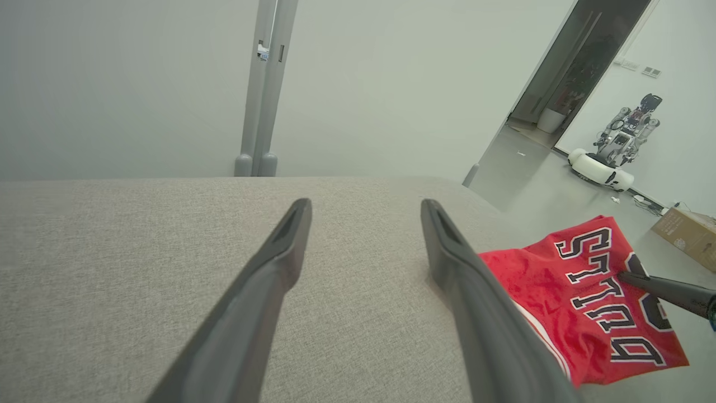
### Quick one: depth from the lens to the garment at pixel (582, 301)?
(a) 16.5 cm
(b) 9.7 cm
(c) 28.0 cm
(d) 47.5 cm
c

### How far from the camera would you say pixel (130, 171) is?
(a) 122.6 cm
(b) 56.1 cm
b

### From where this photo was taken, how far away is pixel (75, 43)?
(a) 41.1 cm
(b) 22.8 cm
a

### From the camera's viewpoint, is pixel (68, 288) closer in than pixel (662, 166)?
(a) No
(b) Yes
b

